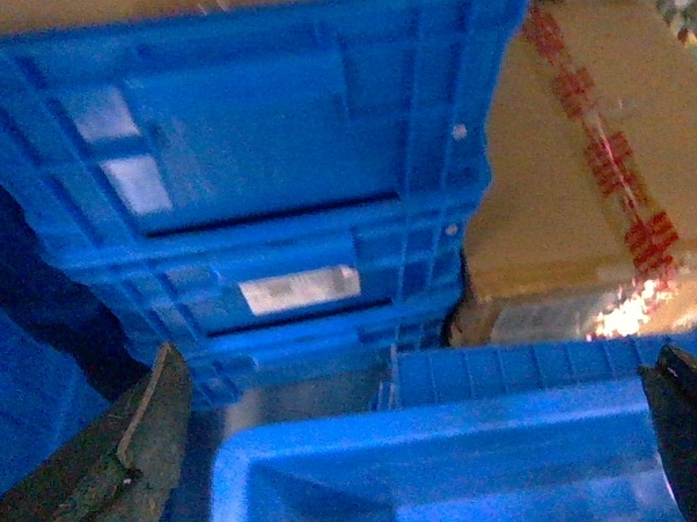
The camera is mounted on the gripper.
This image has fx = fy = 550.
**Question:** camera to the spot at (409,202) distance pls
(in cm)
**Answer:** 38.4cm

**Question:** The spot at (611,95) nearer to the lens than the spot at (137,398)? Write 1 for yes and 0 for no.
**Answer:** 0

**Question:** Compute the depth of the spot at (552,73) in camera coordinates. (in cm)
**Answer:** 67.1cm

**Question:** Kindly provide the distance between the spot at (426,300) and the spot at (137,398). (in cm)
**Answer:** 44.3cm

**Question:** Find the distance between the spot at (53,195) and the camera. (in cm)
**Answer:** 32.3cm

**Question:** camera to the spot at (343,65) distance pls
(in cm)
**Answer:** 27.5cm

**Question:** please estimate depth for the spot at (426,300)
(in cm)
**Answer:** 51.6cm

